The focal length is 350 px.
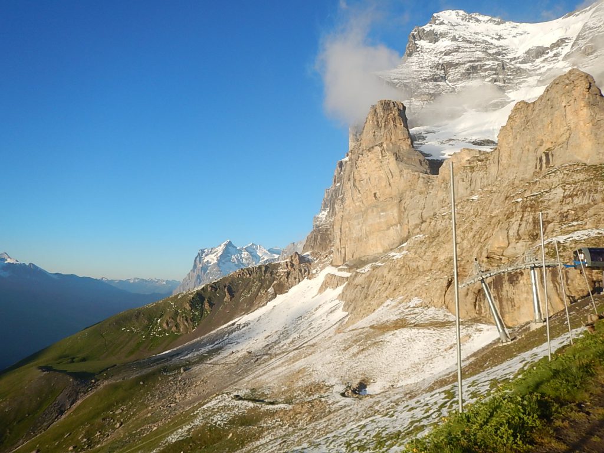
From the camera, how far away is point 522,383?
1284cm

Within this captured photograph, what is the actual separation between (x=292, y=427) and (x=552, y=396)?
122 feet

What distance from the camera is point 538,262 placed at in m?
49.3

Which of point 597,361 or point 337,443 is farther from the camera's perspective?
point 337,443

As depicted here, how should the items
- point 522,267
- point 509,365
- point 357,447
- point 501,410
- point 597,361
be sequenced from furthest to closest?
point 522,267
point 509,365
point 357,447
point 597,361
point 501,410

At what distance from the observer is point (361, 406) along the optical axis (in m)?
39.6

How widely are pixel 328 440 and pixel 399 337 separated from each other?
4408 cm

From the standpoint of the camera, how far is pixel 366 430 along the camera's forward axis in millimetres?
24141

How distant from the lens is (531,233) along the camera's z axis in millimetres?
65250

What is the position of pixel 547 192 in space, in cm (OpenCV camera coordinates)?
(4968, -686, 7119)

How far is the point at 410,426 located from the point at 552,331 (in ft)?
71.3

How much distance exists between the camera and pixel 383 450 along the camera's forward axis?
685 inches

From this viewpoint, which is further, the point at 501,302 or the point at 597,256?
the point at 501,302

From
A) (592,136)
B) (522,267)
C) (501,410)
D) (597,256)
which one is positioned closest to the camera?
(501,410)

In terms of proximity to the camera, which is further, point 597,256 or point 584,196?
point 584,196

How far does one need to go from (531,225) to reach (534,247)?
28.9ft

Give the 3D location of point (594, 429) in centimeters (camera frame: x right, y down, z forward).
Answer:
(812, 562, 977)

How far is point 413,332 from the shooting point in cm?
6631

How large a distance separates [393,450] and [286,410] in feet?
127

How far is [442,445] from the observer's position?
955 cm

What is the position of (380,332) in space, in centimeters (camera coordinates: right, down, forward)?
(1657, 2240, 7406)

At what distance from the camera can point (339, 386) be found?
54.8m

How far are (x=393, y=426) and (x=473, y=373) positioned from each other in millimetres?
13170
